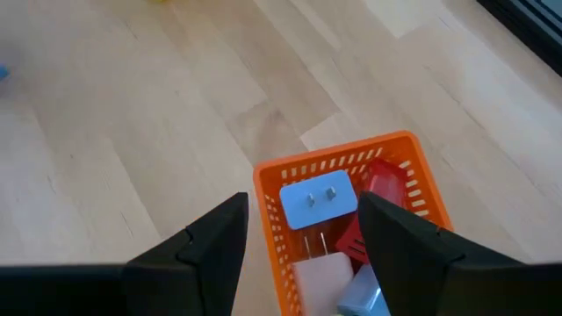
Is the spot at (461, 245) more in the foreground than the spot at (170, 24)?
yes
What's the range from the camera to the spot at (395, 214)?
3.3 inches
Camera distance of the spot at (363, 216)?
4.0 inches
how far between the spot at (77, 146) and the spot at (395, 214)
10.7 inches
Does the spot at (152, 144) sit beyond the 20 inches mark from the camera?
no
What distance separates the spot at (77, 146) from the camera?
9.8 inches
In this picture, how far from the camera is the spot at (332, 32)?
11.1 inches
